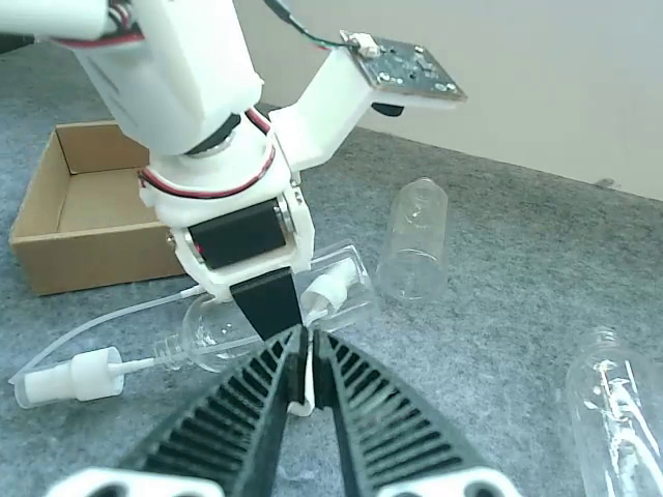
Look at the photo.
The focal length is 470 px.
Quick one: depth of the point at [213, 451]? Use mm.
84 mm.
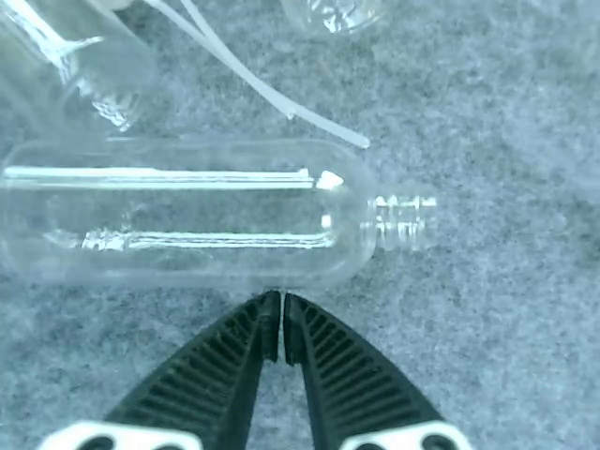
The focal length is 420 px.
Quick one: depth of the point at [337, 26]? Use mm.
146 mm.
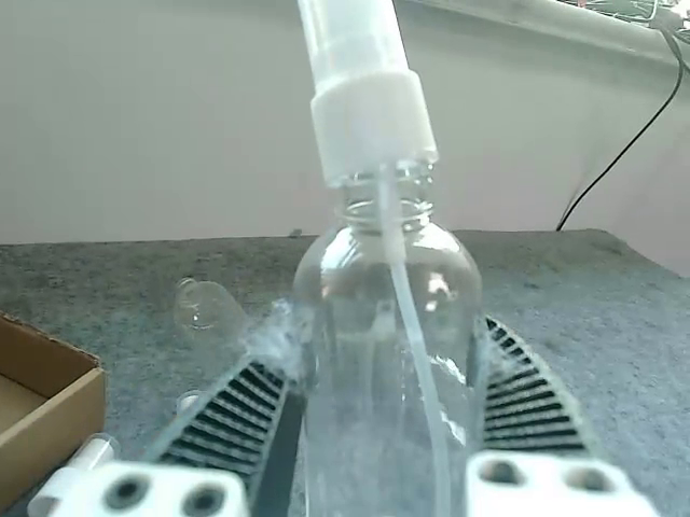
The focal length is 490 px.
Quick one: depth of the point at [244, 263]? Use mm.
443 mm.
